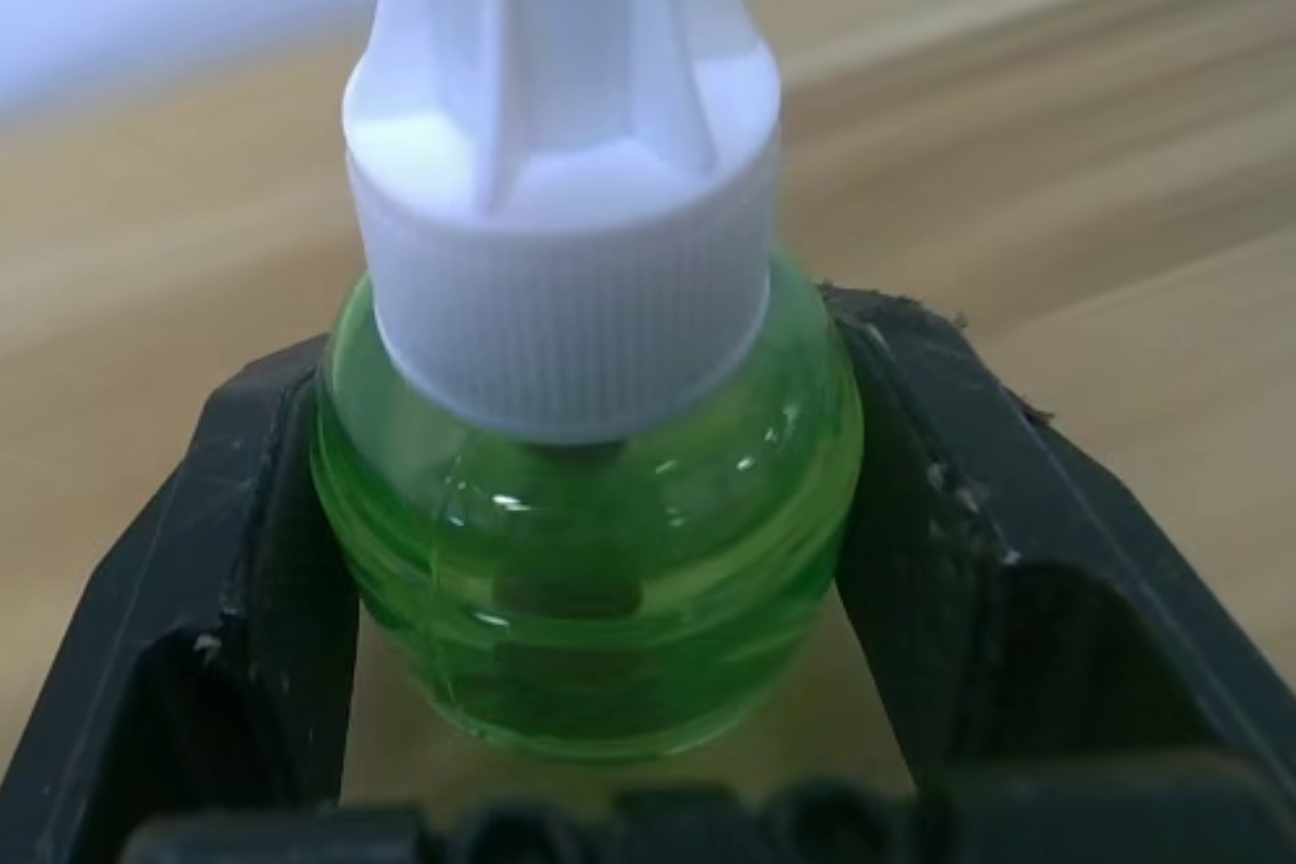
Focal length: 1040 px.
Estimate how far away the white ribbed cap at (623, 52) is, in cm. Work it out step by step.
Actual size ≈ 2.5 cm
Endpoints: (365, 52), (769, 52)
Apparent size = 769 − 365 = 404 px
Depth = focal length × actual size / apparent size = 1040 × 2.5 / 404 = 6.4 cm
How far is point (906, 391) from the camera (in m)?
0.072
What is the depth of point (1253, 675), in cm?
5.9
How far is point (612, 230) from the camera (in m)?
0.058
